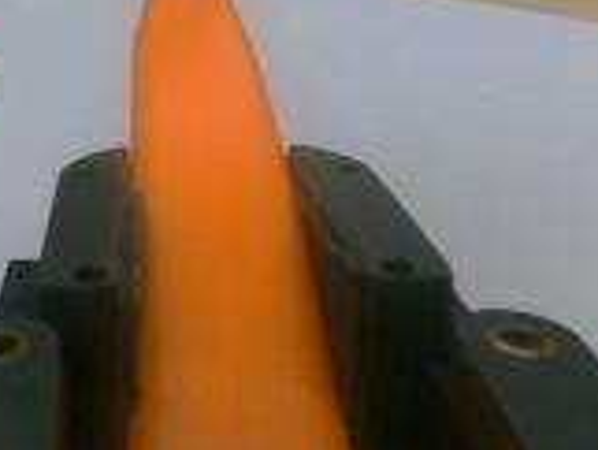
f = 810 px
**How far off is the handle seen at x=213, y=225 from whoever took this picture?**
90 millimetres from the camera.

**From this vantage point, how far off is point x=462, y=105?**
Point x=462, y=105 sits about 320 millimetres away.

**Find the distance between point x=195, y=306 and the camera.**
That's 85 millimetres.

